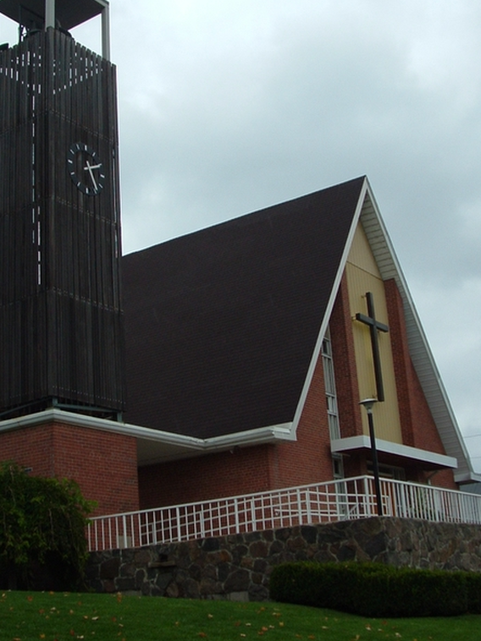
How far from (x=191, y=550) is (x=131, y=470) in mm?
3257

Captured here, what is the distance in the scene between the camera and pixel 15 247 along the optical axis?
21.0 metres

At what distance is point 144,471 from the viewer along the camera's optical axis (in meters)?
23.7

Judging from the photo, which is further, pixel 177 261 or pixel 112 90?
pixel 177 261

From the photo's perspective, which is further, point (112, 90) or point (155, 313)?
point (155, 313)

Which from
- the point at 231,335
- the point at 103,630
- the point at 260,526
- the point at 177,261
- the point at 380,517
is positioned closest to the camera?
the point at 103,630

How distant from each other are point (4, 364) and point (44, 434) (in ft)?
6.69

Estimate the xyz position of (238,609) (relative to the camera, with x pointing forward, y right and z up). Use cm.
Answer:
(1390, -3, -392)

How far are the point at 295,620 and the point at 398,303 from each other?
50.9ft

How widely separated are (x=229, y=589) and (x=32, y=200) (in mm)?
9050

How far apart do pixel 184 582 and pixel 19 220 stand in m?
8.36

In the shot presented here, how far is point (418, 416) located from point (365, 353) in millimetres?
3096

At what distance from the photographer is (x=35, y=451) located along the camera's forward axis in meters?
19.2

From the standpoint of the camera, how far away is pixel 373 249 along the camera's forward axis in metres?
27.6

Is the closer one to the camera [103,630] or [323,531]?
[103,630]

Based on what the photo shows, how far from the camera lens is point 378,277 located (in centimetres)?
2786

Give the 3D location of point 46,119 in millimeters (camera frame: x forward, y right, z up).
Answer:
(21356, -4130, 4274)

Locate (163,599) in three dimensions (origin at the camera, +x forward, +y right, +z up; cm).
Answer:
(1456, -109, -398)

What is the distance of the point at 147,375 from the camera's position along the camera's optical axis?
25154 mm

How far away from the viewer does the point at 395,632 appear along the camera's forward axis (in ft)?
43.6

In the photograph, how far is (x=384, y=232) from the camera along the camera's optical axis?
27.0 m

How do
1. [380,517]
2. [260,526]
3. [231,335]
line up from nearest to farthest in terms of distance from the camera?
[380,517]
[260,526]
[231,335]

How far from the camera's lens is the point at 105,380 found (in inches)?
816
